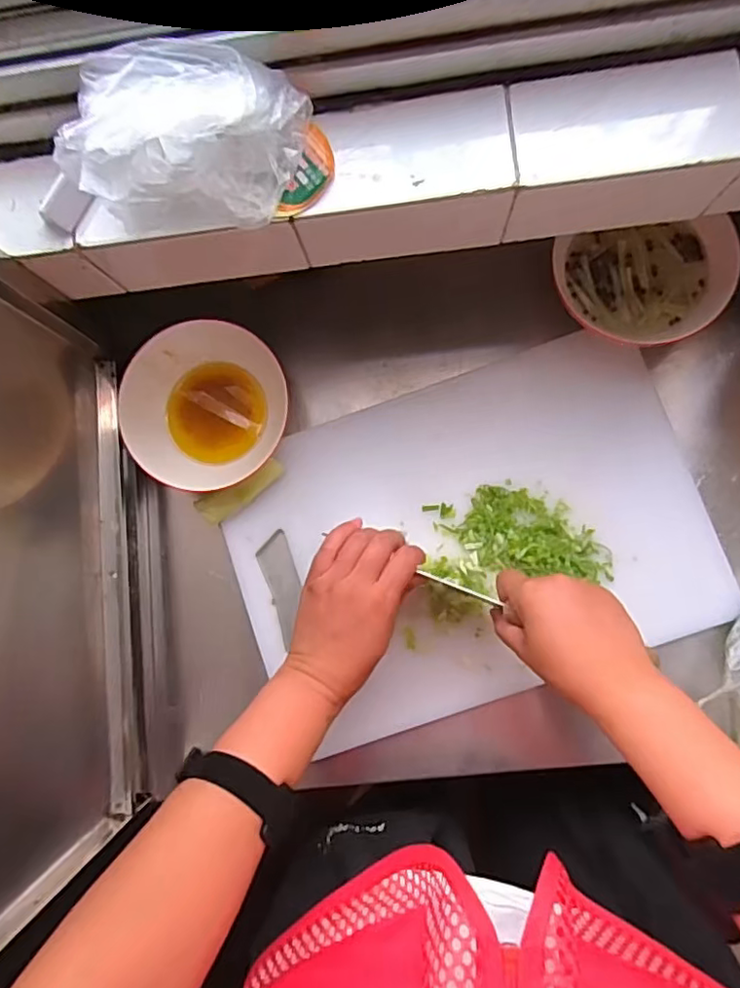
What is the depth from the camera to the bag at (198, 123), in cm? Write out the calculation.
Opposite edges: (54, 138), (304, 138)
Real size across the view ≈ 15.3 cm
Apparent size = 304 - 54 = 250 px
Focal length ≈ 600 px
Depth = focal length * real size / apparent size = 600 * 15.3 / 250 = 36.7 cm
